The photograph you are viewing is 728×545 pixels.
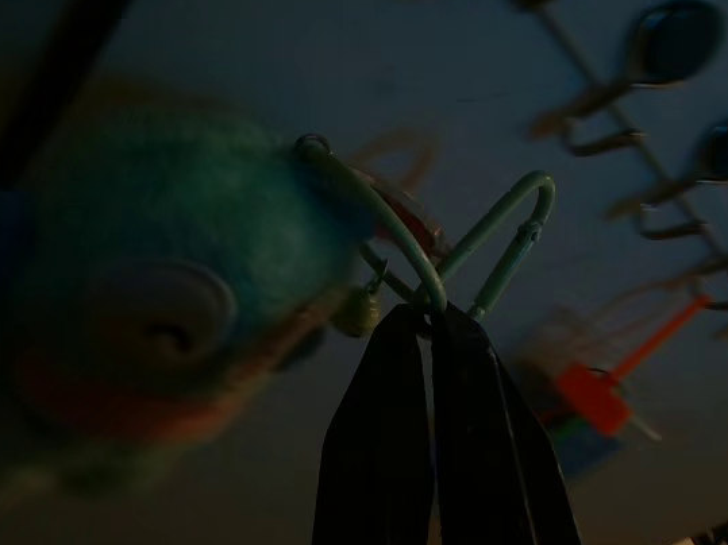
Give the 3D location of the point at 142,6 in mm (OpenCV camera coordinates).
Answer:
(-45, -54, 110)

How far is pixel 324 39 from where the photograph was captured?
0.120m

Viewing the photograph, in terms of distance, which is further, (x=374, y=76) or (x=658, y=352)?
(x=658, y=352)

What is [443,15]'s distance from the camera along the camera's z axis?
12.2 cm

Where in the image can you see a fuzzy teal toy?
[138, 312]

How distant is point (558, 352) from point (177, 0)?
0.171 meters

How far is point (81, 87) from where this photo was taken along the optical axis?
115mm

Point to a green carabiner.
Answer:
(496,254)

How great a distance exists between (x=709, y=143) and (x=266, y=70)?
0.126m

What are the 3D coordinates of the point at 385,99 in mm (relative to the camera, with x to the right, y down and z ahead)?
(5, -42, 131)

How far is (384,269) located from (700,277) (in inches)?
5.15

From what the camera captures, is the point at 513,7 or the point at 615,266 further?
the point at 615,266

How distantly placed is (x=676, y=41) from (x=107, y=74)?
13.4 centimetres

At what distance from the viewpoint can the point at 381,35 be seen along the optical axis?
0.122 metres

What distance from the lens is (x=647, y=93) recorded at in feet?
0.464

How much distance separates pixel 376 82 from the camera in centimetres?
12.8

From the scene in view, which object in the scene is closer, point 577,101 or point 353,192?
point 353,192

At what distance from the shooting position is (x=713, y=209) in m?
0.171

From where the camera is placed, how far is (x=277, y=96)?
0.122m
